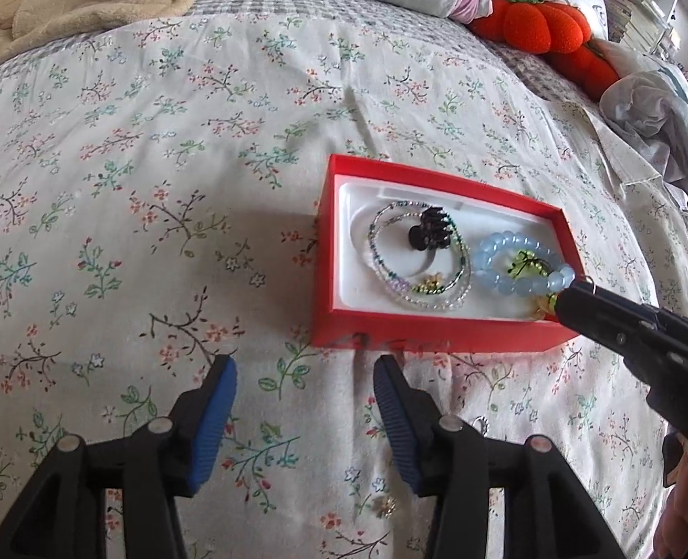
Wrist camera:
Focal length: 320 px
Input: From where this photo was taken, how far away is the spot at (133, 185)? In cm, please. Leave out the unit.
Output: 19.5
Input: What distance separates the red box at (421, 330) from the camera? In cm, please. Leave out the unit.
Output: 14.9
Input: Please tell me whether the spot at (286, 41) or the gold flower stud at (387, 505) is farther from the camera.
Output: spot at (286, 41)
Input: Could you work out the distance between the spot at (133, 185) and the red box at (421, 330)? In cm, please. Leave out the unit.
Output: 21.7
Input: Estimate how far the gold flower stud at (387, 505) lies from the spot at (562, 240) in the physical scene. In cm, please. Leave out the unit.
Output: 20.9
